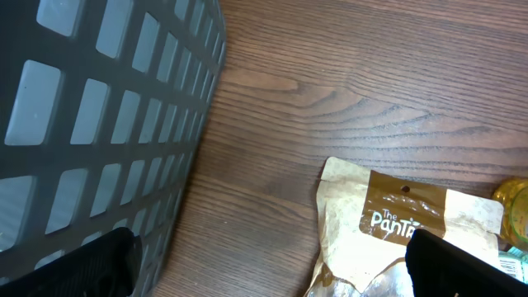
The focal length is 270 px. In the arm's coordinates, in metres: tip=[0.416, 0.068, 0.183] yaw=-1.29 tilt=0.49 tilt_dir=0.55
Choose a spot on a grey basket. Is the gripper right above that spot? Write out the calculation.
Grey basket: at (112, 62)
Going straight down, the gripper lands at: (289, 185)
Gap right in the image ≈ -0.065 m
Gap up in the image ≈ 0.070 m
Image right, in the arm's axes = (cos(yaw), sin(yaw)) = (cos(-1.29), sin(-1.29)) = (0.277, -0.961)
Image up, in the arm's axes = (-sin(yaw), cos(yaw)) = (0.961, 0.277)
Move = gap right * image right + gap up * image up = -0.065 * (0.277, -0.961) + 0.070 * (0.961, 0.277) = (0.049, 0.082) m
New position = tip + move = (0.416, 0.068) + (0.049, 0.082) = (0.465, 0.150) m
Length of the move = sqrt(0.049^2 + 0.082^2) = 0.096 m
Lined up (within 0.02 m)? 0.096 >= 0.02, so no
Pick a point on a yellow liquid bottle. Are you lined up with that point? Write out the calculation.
Yellow liquid bottle: at (510, 194)
Going straight down, the gripper lands at: (289, 185)
Gap right in the image ≈ 0.193 m
Gap up in the image ≈ -0.002 m
Image right, in the arm's axes = (cos(yaw), sin(yaw)) = (cos(-1.29), sin(-1.29)) = (0.277, -0.961)
Image up, in the arm's axes = (-sin(yaw), cos(yaw)) = (0.961, 0.277)
Move = gap right * image right + gap up * image up = 0.193 * (0.277, -0.961) + (-0.002) * (0.961, 0.277) = (0.052, -0.186) m
New position = tip + move = (0.416, 0.068) + (0.052, -0.186) = (0.468, -0.118) m
Length of the move = sqrt(0.052^2 + (-0.186)^2) = 0.193 m
Lined up (within 0.02 m)? 0.193 >= 0.02, so no
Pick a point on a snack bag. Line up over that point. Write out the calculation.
Snack bag: at (374, 206)
Going straight down, the gripper lands at: (289, 185)
Gap right in the image ≈ 0.078 m
Gap up in the image ≈ -0.014 m
Image right, in the arm's axes = (cos(yaw), sin(yaw)) = (cos(-1.29), sin(-1.29)) = (0.277, -0.961)
Image up, in the arm's axes = (-sin(yaw), cos(yaw)) = (0.961, 0.277)
Move = gap right * image right + gap up * image up = 0.078 * (0.277, -0.961) + (-0.014) * (0.961, 0.277) = (0.008, -0.079) m
New position = tip + move = (0.416, 0.068) + (0.008, -0.079) = (0.424, -0.011) m
Length of the move = sqrt(0.008^2 + (-0.079)^2) = 0.079 m
Lined up to begin with (within 0.02 m)? 0.079 >= 0.02, so no
